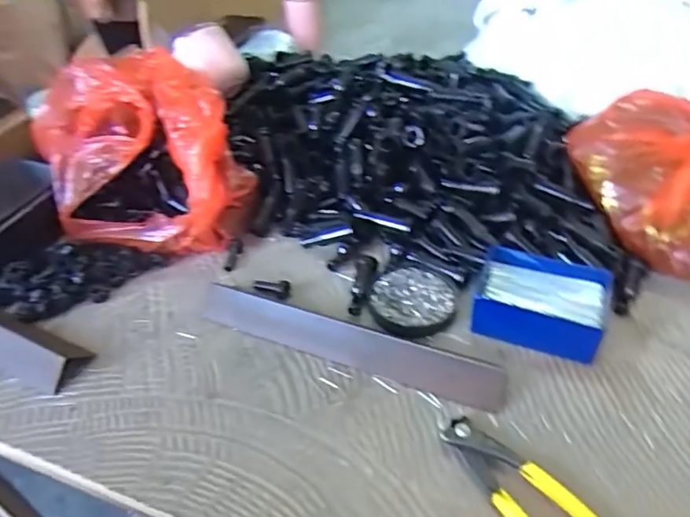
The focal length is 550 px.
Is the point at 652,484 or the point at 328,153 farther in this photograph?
the point at 328,153

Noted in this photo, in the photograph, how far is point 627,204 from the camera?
55.8cm

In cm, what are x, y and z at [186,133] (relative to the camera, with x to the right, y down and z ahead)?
(-17.1, -13.5, 59.7)

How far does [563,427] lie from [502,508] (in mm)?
89

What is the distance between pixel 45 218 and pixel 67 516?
0.843 m

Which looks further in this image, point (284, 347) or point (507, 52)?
point (507, 52)

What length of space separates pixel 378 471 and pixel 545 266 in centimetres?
24.6

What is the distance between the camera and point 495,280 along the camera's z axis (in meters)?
0.527

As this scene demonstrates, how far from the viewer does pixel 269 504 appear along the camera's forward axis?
393 millimetres

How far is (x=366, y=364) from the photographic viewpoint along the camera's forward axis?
480mm

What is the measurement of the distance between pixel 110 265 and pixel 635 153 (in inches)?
21.96

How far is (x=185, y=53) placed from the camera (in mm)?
758

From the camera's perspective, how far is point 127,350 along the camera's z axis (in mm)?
509

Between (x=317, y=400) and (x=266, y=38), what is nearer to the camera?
(x=317, y=400)

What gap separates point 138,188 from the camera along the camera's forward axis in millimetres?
676

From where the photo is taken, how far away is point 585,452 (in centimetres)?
41.1

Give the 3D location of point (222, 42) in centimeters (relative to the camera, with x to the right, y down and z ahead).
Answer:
(-16.5, -29.3, 74.8)

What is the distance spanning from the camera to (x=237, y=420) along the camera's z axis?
17.62 inches

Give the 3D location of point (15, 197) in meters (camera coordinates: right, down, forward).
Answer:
(-0.381, -0.070, 0.639)

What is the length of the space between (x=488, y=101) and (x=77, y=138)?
1.573 ft

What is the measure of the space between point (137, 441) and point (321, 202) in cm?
32.2

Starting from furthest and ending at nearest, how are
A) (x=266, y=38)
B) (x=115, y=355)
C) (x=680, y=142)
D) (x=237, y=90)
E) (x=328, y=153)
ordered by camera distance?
(x=266, y=38), (x=237, y=90), (x=328, y=153), (x=680, y=142), (x=115, y=355)

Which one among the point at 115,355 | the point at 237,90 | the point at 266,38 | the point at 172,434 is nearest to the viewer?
the point at 172,434
